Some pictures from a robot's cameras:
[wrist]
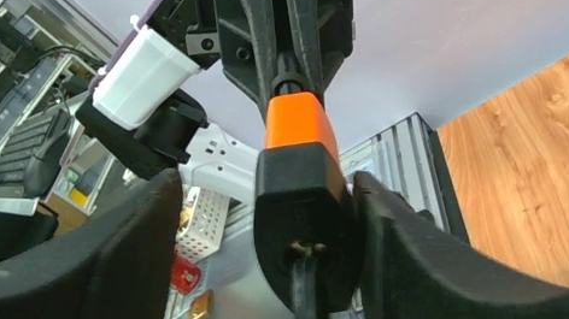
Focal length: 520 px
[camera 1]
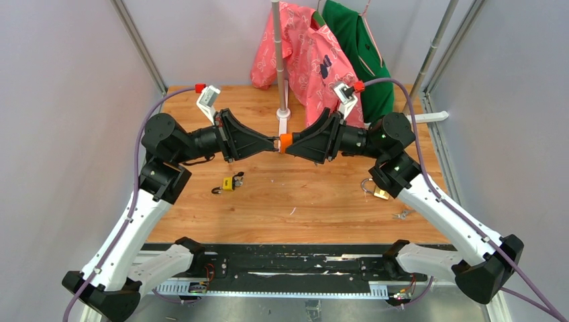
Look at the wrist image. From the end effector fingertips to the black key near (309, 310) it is 48 mm.
